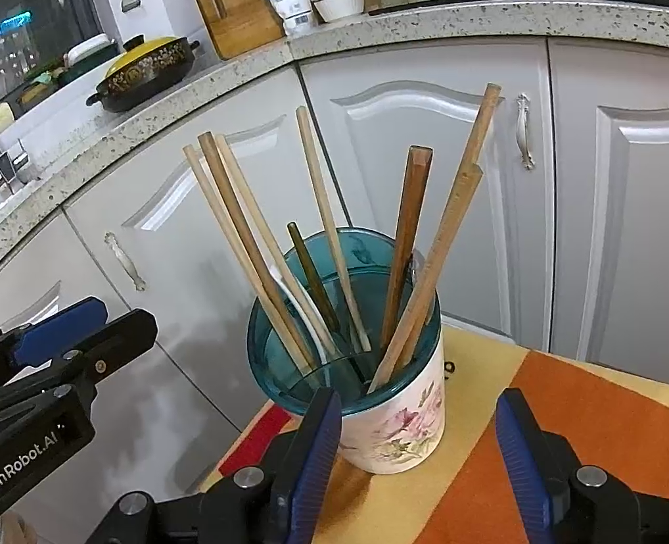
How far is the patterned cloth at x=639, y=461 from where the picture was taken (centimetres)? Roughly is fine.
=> Roughly 20 cm
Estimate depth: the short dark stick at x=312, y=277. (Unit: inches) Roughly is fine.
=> Roughly 11 in
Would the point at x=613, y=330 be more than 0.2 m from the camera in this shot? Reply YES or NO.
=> YES
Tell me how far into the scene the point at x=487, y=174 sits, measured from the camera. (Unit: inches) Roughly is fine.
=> Roughly 22 in
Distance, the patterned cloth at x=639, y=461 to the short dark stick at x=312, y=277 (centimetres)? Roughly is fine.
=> Roughly 27 cm
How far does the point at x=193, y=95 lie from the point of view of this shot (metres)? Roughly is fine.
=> Roughly 0.55 m
